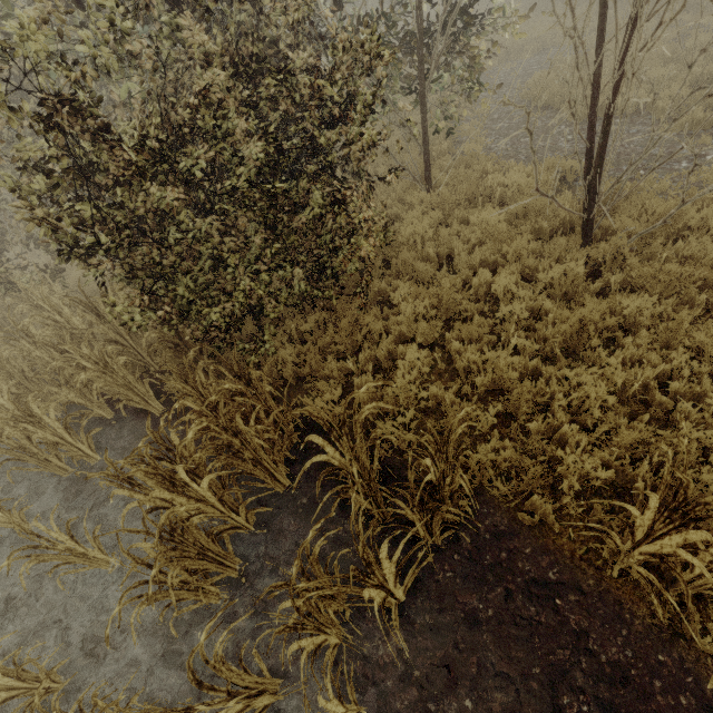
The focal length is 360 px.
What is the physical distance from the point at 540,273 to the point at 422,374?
225 cm

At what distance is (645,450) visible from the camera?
11.8 ft

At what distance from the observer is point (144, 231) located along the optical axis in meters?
4.31

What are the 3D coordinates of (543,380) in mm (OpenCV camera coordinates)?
(2161, 277, 4129)

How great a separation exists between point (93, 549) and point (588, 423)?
6176mm

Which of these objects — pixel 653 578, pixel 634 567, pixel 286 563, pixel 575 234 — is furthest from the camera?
pixel 575 234

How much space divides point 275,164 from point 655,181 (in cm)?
721

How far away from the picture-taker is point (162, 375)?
243 inches

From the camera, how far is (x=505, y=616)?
3137 mm

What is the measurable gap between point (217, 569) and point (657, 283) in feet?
20.9

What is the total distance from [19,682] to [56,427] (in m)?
2.83

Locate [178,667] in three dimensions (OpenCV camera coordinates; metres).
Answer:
(-1.75, 3.07, 3.51)

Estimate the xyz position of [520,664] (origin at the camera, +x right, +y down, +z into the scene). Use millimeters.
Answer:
(1343, 2518, 2914)

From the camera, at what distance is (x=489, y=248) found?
20.7 ft

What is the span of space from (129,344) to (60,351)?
932mm

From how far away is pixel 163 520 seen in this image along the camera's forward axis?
3.07m

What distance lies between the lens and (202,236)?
396 cm

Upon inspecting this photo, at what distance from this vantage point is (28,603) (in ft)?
14.2

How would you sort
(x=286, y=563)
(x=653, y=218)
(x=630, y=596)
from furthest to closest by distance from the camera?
1. (x=653, y=218)
2. (x=286, y=563)
3. (x=630, y=596)

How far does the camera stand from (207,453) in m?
3.34

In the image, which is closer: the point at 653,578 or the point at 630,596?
the point at 653,578

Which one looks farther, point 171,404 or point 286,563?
point 171,404
